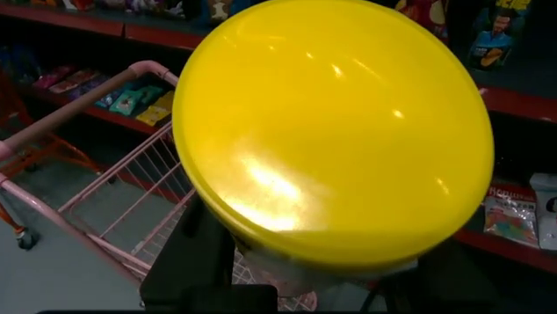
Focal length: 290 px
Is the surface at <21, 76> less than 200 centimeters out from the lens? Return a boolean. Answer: true
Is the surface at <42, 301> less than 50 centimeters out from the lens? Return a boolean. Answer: false
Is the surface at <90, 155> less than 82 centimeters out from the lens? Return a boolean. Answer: false
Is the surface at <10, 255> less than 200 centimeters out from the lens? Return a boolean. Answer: true
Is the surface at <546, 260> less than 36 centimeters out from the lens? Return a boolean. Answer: false
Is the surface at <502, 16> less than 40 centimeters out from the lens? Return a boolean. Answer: false
